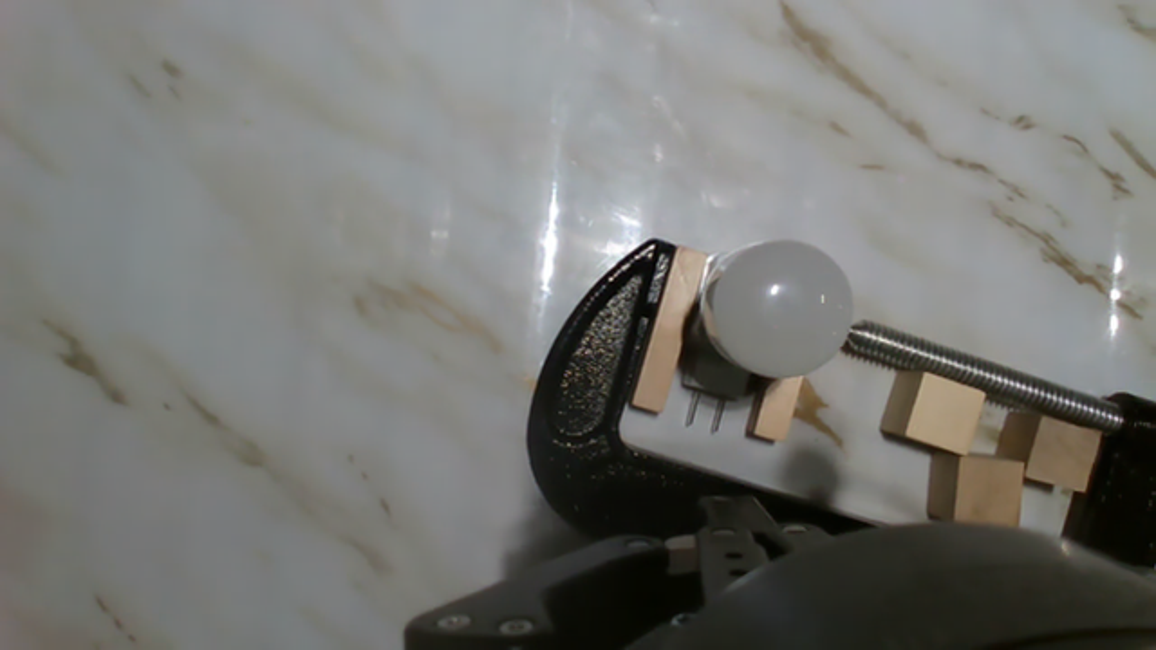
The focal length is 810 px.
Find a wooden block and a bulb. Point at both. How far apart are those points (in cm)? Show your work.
Wooden block: at (932, 408), depth ≈ 36.3 cm
Bulb: at (777, 295), depth ≈ 28.0 cm
Gap across the image ≈ 9.9 cm
Depth gap = 36.3 − 28.0 = 8.3 cm
Distance = √(gap across the image² + depth gap²) = √(9.9² + 8.3²) = 12.9 cm
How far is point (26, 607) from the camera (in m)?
0.378
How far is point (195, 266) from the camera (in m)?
0.385
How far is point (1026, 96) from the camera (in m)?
0.397
